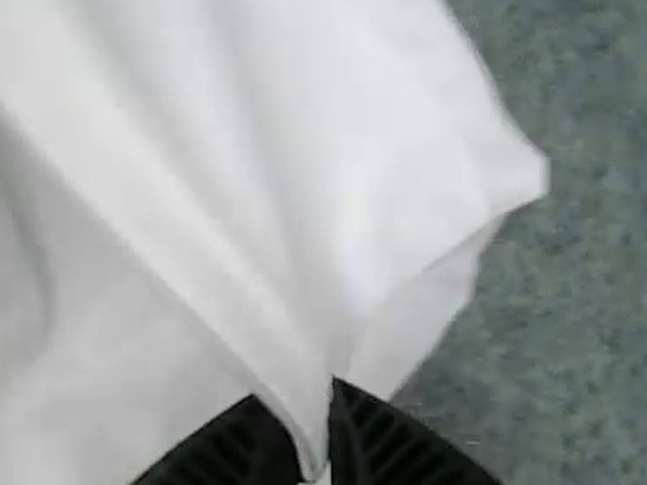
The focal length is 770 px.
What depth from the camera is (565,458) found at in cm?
23.6

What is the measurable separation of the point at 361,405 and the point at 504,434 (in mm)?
118

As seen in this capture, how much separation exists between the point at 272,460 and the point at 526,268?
12.9cm

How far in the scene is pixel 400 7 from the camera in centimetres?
18.7

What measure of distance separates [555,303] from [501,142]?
5.5 centimetres

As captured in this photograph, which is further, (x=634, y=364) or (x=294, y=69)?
(x=634, y=364)

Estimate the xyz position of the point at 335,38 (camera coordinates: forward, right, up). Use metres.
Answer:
(0.178, 0.003, 0.046)

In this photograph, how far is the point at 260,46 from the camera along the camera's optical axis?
0.548 feet

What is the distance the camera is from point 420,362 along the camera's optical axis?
208mm

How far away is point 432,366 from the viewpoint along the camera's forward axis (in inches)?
8.34

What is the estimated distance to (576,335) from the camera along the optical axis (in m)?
0.23

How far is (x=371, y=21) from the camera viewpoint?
18.4 centimetres

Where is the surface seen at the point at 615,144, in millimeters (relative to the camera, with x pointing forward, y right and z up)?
(226, 86, 29)

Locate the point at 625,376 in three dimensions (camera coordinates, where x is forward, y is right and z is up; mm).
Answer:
(242, 97, -43)

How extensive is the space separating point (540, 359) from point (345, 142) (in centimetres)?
9.7

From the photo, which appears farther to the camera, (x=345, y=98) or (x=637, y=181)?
(x=637, y=181)

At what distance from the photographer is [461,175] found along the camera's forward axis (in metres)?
0.19

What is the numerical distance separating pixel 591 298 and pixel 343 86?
0.11m

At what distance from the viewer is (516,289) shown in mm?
220

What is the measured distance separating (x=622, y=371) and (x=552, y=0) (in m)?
0.12
